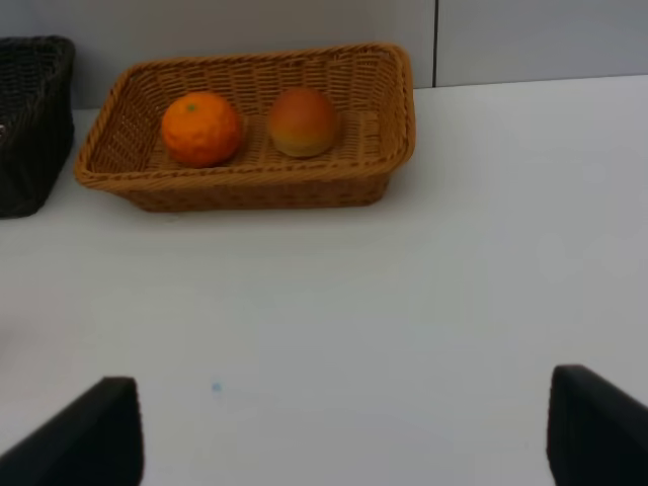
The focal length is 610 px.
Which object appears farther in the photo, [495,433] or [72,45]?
[72,45]

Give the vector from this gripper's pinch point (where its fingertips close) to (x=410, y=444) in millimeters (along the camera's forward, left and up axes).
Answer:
(277, -53, -97)

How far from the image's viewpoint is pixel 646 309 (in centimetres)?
45.0

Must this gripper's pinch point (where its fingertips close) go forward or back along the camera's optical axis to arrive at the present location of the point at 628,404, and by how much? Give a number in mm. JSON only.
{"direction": "back", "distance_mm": 22}

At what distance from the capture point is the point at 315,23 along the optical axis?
2.026 feet

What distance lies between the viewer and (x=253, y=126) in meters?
0.64

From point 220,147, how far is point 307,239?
123mm

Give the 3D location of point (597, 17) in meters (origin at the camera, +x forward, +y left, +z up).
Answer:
(0.603, -0.270, 0.225)

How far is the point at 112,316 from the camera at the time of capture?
49.4 centimetres

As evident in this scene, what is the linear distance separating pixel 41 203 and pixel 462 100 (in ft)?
1.43

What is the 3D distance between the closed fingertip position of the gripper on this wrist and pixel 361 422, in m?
0.30

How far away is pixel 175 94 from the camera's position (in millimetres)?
644

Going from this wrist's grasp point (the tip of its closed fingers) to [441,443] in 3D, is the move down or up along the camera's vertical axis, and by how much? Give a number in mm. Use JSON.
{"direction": "down", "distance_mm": 96}

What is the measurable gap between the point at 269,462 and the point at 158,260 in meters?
0.21

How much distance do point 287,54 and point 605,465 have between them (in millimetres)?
563

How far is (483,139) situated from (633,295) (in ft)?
0.70

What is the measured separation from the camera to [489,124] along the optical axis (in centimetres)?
61.8

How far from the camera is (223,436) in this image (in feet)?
1.35

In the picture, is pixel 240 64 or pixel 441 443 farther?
pixel 240 64

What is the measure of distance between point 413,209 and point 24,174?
13.81 inches

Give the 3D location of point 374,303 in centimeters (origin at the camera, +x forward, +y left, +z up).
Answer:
(47.7, -4.1, -4.4)

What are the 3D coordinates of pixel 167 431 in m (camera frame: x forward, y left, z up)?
(0.419, 0.105, -0.126)

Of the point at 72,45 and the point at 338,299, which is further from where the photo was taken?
the point at 72,45

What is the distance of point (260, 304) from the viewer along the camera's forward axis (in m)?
0.49

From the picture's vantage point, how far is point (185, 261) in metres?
0.53
